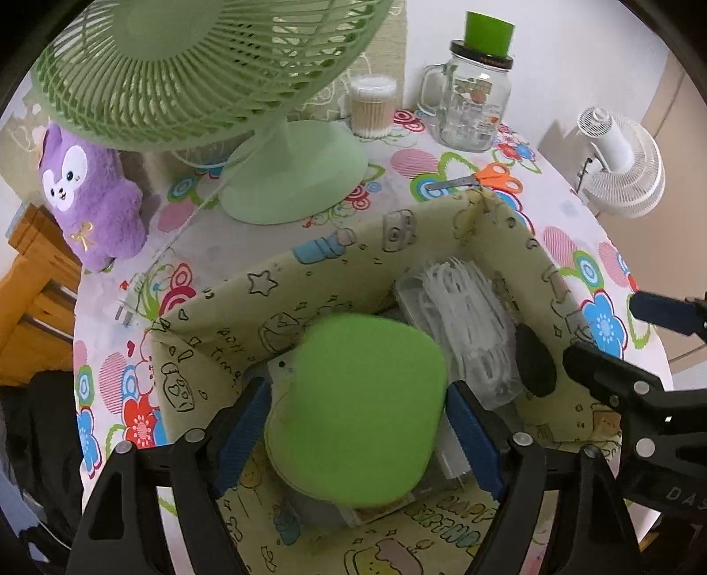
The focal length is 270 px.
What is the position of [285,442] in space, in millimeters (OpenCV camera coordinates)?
(-30, 57, 104)

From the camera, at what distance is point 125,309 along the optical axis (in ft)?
0.706

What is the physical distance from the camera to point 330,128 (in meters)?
0.270

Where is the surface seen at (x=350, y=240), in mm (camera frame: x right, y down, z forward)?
(-3, -29, 115)

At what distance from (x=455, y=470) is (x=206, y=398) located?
13.3 cm

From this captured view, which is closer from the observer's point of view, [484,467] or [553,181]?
[484,467]

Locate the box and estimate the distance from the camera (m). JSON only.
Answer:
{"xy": [318, 270], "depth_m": 0.119}

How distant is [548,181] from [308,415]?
0.383 m

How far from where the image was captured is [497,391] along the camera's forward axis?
0.114 metres

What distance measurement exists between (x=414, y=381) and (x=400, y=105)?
1.327 feet

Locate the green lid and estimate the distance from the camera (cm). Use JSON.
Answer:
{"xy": [358, 409], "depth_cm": 10.7}

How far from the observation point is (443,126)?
10.31 inches

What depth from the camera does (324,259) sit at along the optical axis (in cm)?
11.5

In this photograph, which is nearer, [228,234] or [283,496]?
[283,496]

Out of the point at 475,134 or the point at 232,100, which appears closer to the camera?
the point at 232,100

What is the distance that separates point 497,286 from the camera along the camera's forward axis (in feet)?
0.479

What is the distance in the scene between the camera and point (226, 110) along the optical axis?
106 mm

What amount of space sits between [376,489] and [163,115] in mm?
210

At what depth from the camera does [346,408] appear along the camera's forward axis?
0.352 ft
